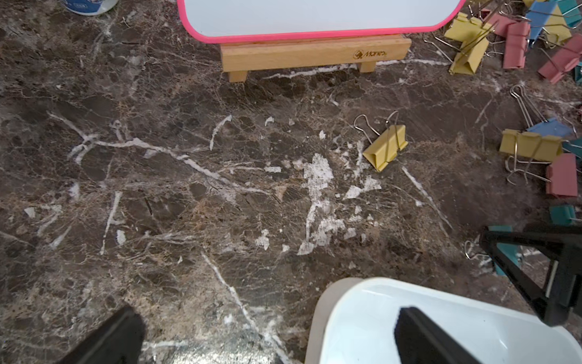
What is the distance between the camera and pixel [38, 304] in metres? Round it. Just the number.
Answer: 0.22
For this image, determine the depth of pixel [340, 210]. Report lengths in metres. Round it. Just the number.
Answer: 0.30
How much distance separates the camera from pixel [65, 228] in metres? Round it. Just the number.
Answer: 0.23
Need depth of pixel [205, 255] from the camera. Report lengths in metres. Round it. Just the number.
Answer: 0.26
I need to know if pixel [310, 230] is closer than 0.4 m to the camera.
Answer: Yes
